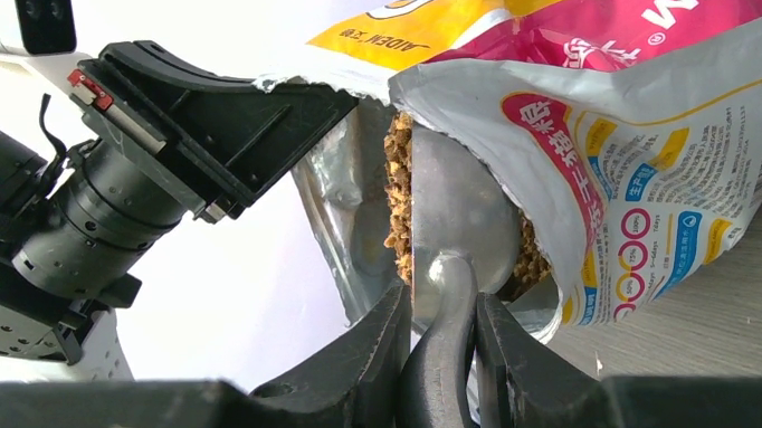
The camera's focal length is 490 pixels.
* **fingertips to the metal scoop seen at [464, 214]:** 3 centimetres.
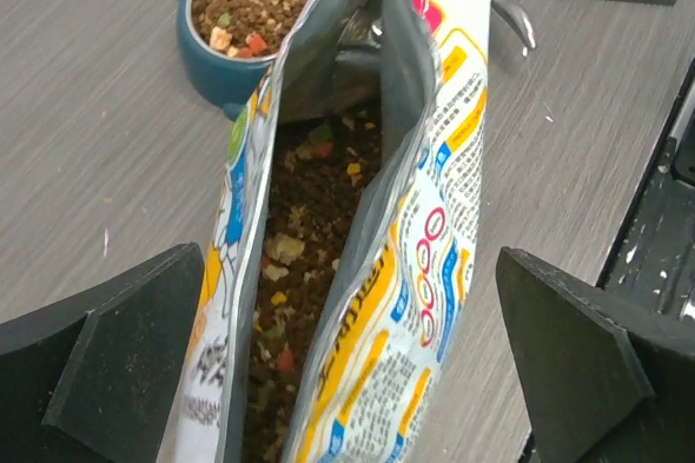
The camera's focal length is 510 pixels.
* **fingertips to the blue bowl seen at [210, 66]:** 36 centimetres.
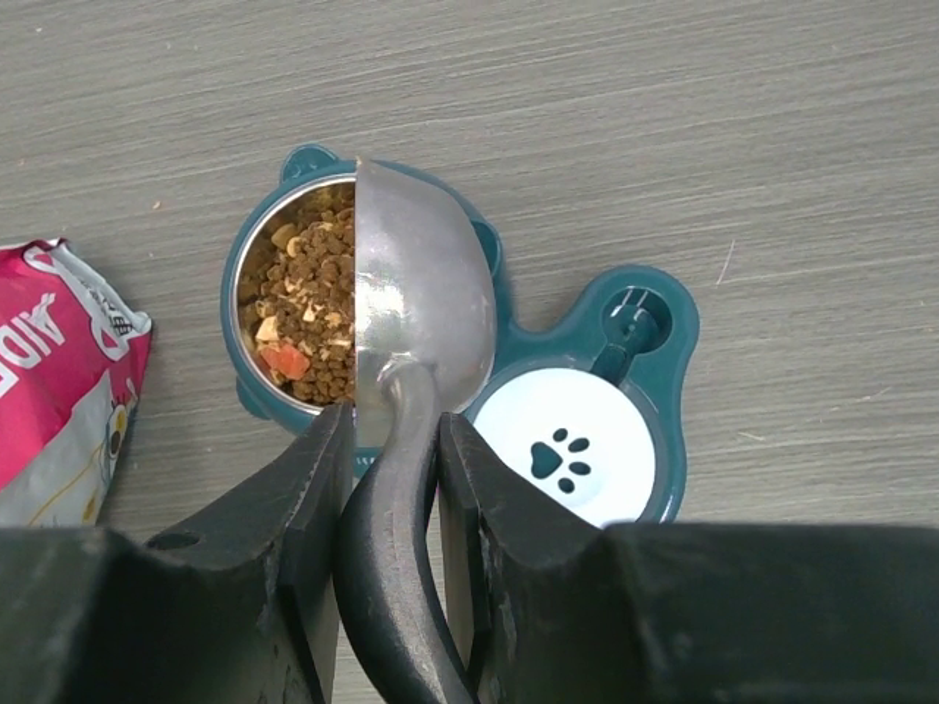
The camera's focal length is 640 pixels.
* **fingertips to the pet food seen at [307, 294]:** 17 centimetres.
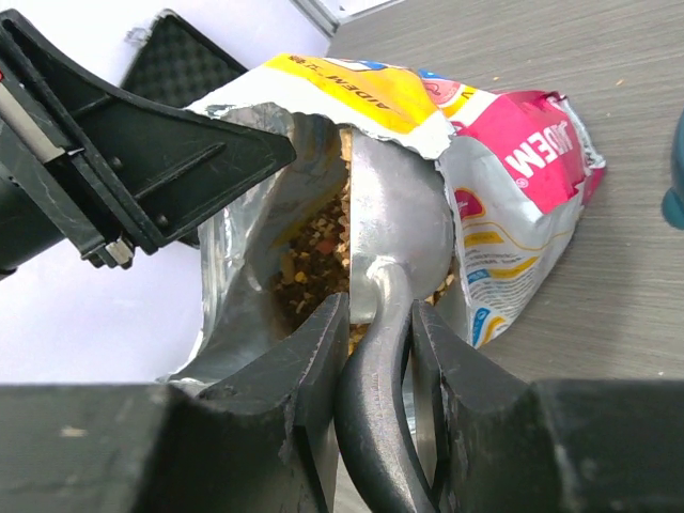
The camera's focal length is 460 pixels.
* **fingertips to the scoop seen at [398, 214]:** 4 centimetres.
